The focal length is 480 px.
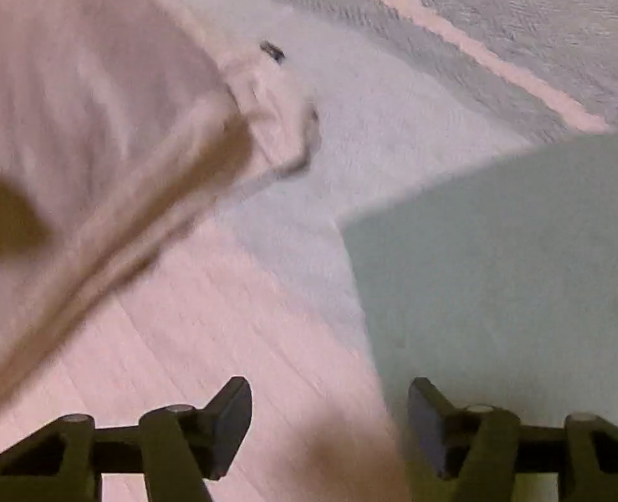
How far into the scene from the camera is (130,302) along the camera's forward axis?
0.323m

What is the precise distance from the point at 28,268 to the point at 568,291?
1.158 feet

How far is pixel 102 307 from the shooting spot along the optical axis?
32.5 centimetres

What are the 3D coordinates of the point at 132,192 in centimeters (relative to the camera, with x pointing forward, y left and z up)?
(30.8, 12.1, 4.1)

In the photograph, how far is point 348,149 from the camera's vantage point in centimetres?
34.9

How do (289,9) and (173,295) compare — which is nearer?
(173,295)

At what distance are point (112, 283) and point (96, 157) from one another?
9.1cm

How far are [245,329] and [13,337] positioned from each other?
0.172 meters

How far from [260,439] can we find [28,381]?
19.1 centimetres

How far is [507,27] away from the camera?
366mm

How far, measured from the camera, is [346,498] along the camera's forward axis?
0.794 feet

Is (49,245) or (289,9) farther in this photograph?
(289,9)

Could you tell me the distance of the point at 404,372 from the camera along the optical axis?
0.265 m

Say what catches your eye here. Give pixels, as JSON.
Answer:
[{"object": "grey-green pants", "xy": [567, 265]}]

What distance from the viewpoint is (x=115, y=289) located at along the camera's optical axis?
1.076 ft

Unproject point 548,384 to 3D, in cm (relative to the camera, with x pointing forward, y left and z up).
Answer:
(23.4, -13.5, -7.4)

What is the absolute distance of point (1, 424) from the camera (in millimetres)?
297
